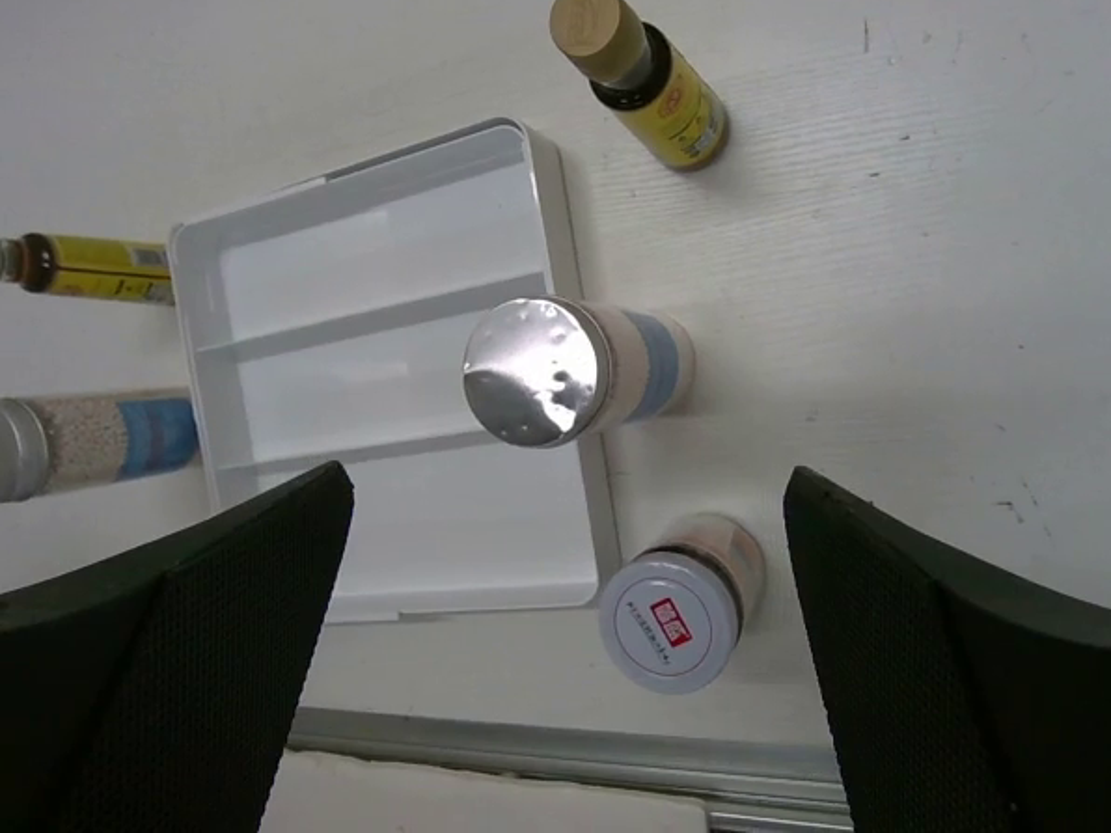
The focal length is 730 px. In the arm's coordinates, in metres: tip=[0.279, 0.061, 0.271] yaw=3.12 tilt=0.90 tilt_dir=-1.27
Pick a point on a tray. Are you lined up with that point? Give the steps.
Tray: at (375, 256)
Spot straight below the gripper: (767, 408)
Offset right in the image ≈ -0.246 m
Offset up in the image ≈ 0.091 m
Image right, in the arm's axes = (cos(yaw), sin(yaw)) = (cos(3.12), sin(3.12)) = (-1.000, 0.022)
Image up, in the arm's axes = (-sin(yaw), cos(yaw)) = (-0.022, -1.000)
Move = offset right × image right + offset up × image up = -0.246 × (-1.000, 0.022) + 0.091 × (-0.022, -1.000) = (0.244, -0.096) m
New position = tip + move = (0.279, 0.061) + (0.244, -0.096) = (0.523, -0.035) m
Length of the move = √(0.244² + (-0.096)²) = 0.262 m
Lined up (within 0.02 m)? 0.262 ≥ 0.02, so no
